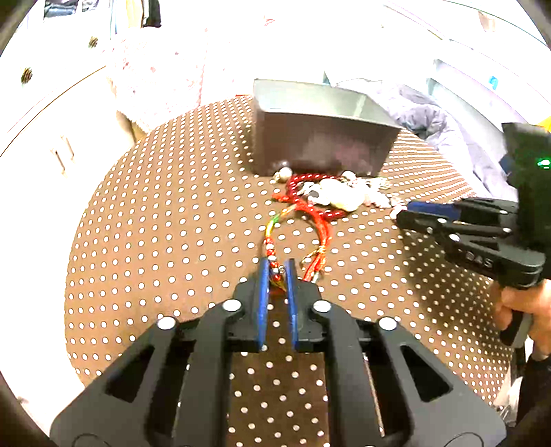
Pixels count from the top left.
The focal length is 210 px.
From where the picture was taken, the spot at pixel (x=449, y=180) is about 259 mm away.
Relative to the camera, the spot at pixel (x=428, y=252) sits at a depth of 164 mm.
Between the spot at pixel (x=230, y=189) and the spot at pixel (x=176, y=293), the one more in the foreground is the spot at pixel (x=176, y=293).
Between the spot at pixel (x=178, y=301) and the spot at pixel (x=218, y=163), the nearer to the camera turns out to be the spot at pixel (x=178, y=301).
